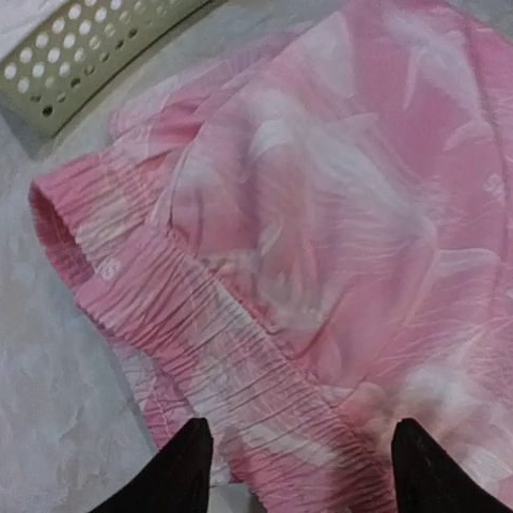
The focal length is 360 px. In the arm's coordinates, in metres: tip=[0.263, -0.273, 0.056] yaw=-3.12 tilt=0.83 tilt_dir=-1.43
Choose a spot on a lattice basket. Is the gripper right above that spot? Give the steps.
Lattice basket: at (91, 37)
Where the gripper would land: (307, 433)
Gap right in the image ≈ -0.155 m
Gap up in the image ≈ 0.233 m
Image right, in the arm's axes = (cos(yaw), sin(yaw)) = (cos(-3.12), sin(-3.12)) = (-1.000, -0.022)
Image up, in the arm's axes = (-sin(yaw), cos(yaw)) = (0.022, -1.000)
Move = gap right · image right + gap up · image up = -0.155 · (-1.000, -0.022) + 0.233 · (0.022, -1.000) = (0.160, -0.230) m
Goal = tip + move = (0.263, -0.273) + (0.160, -0.230) = (0.423, -0.503) m
Length of the move = √(0.160² + (-0.230)²) = 0.280 m
Lined up (within 0.02 m)? 0.280 ≥ 0.02, so no
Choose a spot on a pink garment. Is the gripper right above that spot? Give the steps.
Pink garment: at (359, 224)
Where the gripper would land: (307, 433)
Gap right in the image ≈ 0.019 m
Gap up in the image ≈ 0.070 m
Image right, in the arm's axes = (cos(yaw), sin(yaw)) = (cos(-3.12), sin(-3.12)) = (-1.000, -0.022)
Image up, in the arm's axes = (-sin(yaw), cos(yaw)) = (0.022, -1.000)
Move = gap right · image right + gap up · image up = 0.019 · (-1.000, -0.022) + 0.070 · (0.022, -1.000) = (-0.017, -0.070) m
Goal = tip + move = (0.263, -0.273) + (-0.017, -0.070) = (0.246, -0.343) m
Length of the move = √((-0.017)² + (-0.070)²) = 0.072 m
Lined up (within 0.02 m)? 0.072 ≥ 0.02, so no
